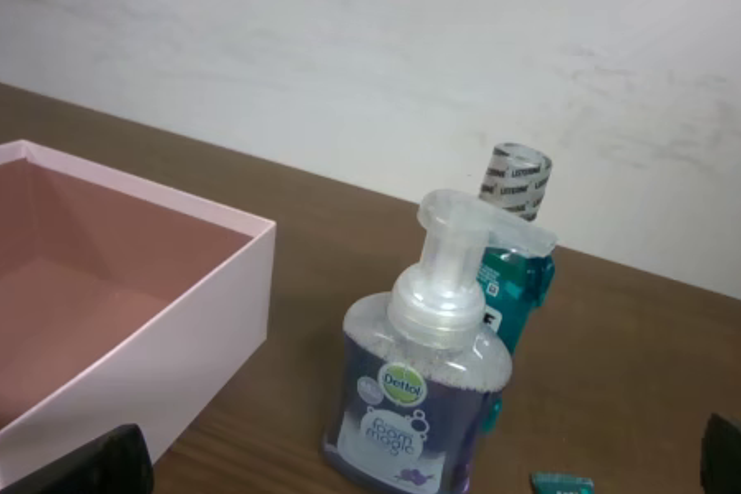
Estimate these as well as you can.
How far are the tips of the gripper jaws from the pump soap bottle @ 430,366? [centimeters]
14.3
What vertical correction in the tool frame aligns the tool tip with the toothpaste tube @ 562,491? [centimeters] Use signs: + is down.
+17.2
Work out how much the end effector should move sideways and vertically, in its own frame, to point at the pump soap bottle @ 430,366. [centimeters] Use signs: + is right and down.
(+1.0, +7.1)
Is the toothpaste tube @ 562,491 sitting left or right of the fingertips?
right
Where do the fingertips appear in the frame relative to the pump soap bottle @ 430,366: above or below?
below
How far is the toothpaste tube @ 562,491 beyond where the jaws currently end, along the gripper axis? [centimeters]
14.6
